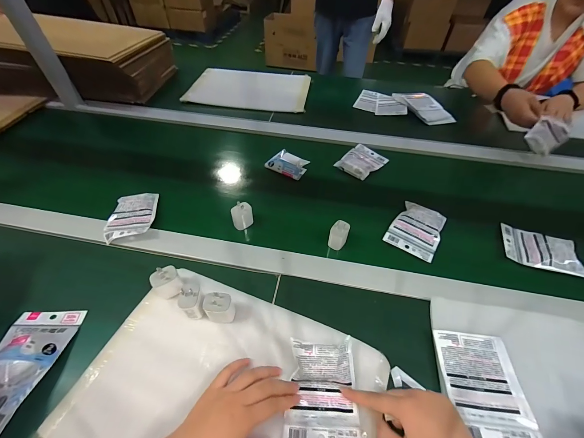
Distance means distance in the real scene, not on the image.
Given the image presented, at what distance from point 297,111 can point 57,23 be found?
2.381 ft

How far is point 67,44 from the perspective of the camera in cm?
81.1

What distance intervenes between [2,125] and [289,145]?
823 mm

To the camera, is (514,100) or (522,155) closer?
(514,100)

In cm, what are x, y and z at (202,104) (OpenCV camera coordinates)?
(-29.4, -37.7, 88.9)

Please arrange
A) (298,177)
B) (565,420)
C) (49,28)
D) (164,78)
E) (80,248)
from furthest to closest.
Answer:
(164,78) > (49,28) > (298,177) > (80,248) > (565,420)

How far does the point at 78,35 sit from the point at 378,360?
3.945ft

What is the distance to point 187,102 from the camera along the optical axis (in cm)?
88.5

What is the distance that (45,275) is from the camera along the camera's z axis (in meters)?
0.491

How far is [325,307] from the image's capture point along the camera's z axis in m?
0.471

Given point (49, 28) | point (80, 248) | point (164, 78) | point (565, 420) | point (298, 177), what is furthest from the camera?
point (164, 78)

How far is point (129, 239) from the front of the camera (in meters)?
0.545

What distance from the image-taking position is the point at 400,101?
0.894 m

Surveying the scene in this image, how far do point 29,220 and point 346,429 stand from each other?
3.039 feet

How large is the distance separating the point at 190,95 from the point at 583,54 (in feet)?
4.290

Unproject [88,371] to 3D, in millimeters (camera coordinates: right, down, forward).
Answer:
(-291, 219, 388)

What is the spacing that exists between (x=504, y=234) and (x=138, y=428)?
2.341 feet

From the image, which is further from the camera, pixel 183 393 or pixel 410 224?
pixel 410 224

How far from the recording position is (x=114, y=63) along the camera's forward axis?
797mm

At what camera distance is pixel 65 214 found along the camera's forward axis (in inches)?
32.59

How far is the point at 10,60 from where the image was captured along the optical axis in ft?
3.171

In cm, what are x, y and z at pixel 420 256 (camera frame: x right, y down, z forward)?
(25.3, 7.4, 53.2)
